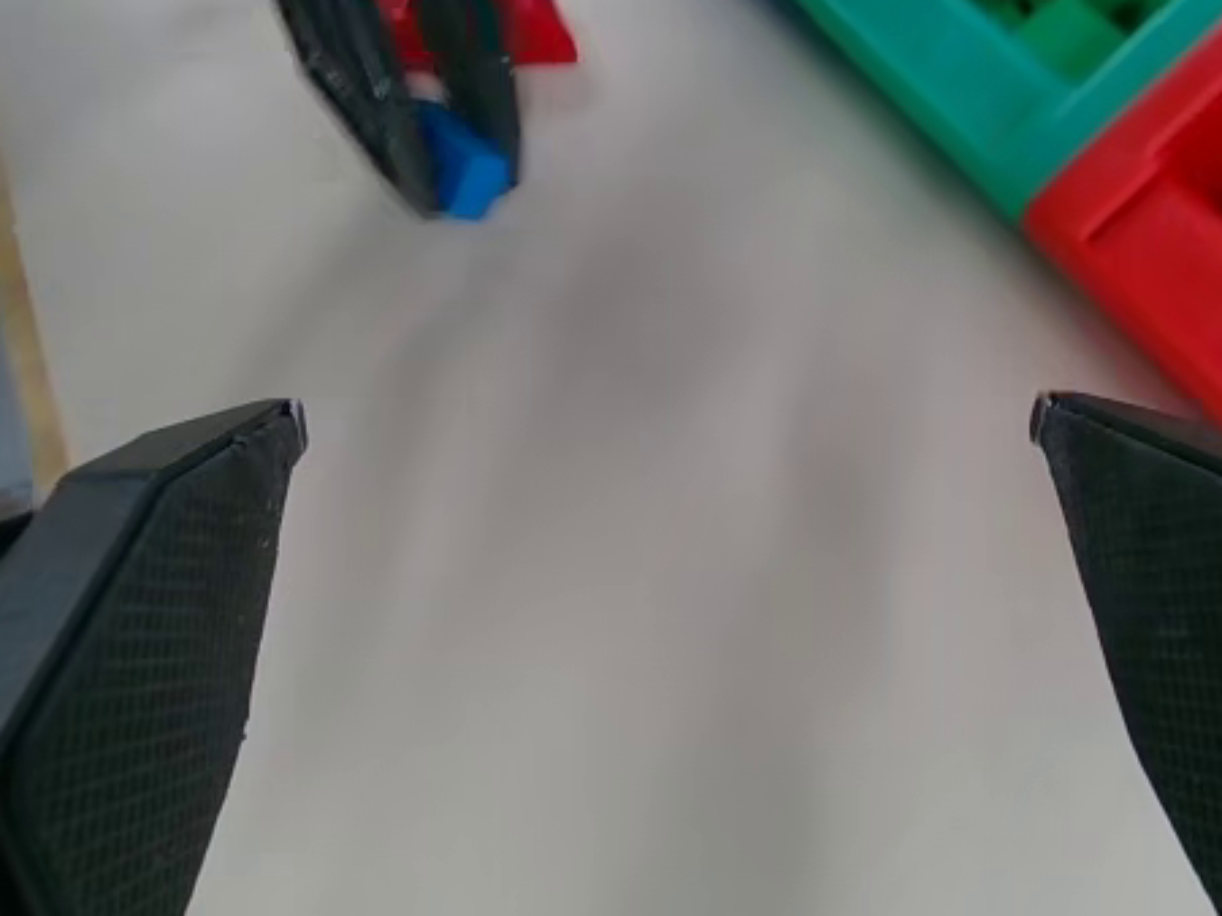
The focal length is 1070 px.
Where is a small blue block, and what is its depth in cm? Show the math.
Position in the image: (472, 172)
Endpoints: (459, 120), (483, 218)
Span in the image = sqrt((483 - 459)**2 + (218 - 120)**2) = 101 px
True span ~ 2.3 cm
Distance from the camera = focal length * true span / span in the image = 1070 * 2.3 / 101 = 24.4 cm
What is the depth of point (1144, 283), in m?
0.224
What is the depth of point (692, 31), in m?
0.316
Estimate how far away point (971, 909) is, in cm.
16.1
